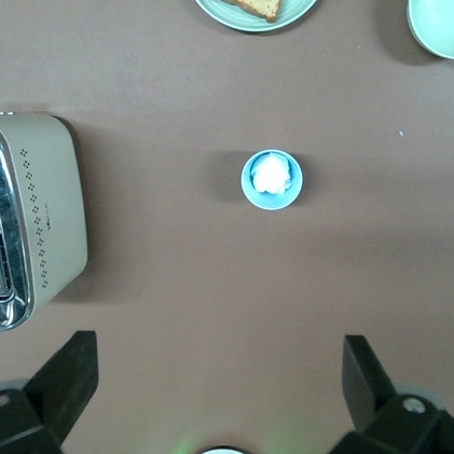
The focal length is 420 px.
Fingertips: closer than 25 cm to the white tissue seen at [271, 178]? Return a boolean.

false

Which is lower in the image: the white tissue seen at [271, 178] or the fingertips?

the fingertips

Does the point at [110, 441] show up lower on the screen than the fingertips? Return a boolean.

true

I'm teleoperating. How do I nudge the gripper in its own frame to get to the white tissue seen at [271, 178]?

4.3 cm right, 5.5 cm up and 42.2 cm forward

